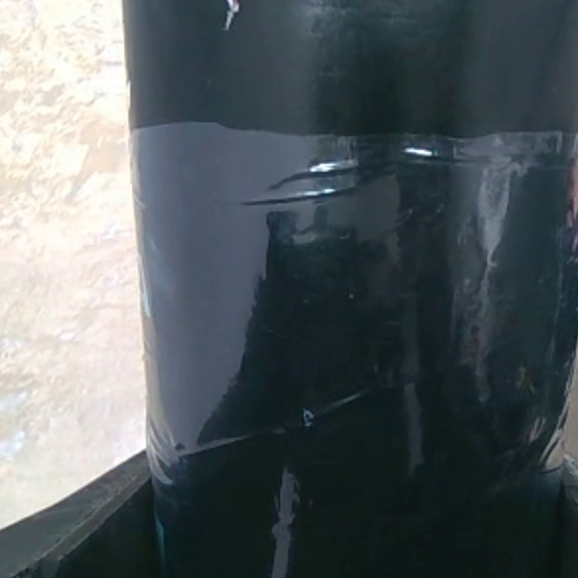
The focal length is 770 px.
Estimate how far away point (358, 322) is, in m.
0.086
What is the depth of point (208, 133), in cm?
8.4
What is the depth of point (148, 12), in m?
0.085
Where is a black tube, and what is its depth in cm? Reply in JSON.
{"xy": [367, 91], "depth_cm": 7.9}
